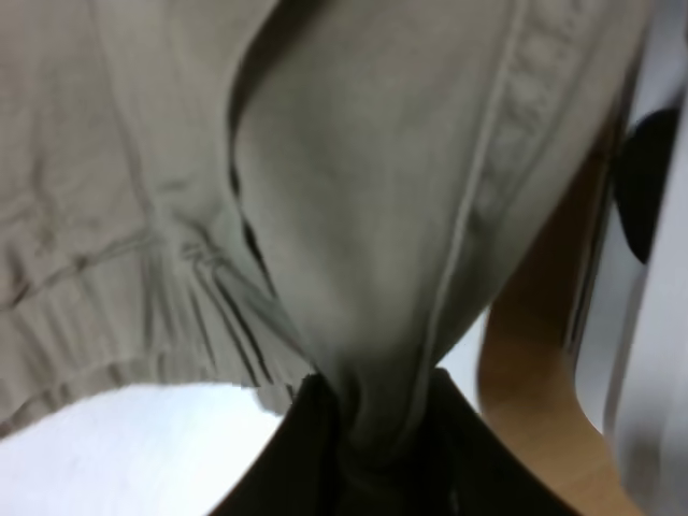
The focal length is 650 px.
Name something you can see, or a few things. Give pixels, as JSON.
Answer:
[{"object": "cloth", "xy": [377, 192]}]

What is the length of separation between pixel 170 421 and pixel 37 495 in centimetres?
8.2

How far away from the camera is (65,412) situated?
309 millimetres

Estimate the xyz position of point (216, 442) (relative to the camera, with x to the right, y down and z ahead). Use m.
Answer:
(-0.057, 0.085, 0.295)

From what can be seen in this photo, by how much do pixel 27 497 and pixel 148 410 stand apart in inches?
3.22

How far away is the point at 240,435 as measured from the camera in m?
0.293

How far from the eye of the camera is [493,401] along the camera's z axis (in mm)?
260

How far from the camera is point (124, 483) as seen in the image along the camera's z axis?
308 millimetres

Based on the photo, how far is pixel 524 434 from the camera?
0.259 m

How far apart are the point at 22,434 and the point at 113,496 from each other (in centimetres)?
5.4

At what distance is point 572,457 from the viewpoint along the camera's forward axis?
258 mm

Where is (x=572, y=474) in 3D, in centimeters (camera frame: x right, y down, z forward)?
(9.0, 8.6, 25.9)

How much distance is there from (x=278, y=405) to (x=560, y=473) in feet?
0.386

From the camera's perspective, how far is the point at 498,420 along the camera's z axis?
260mm

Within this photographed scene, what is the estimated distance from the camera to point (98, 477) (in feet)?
1.018
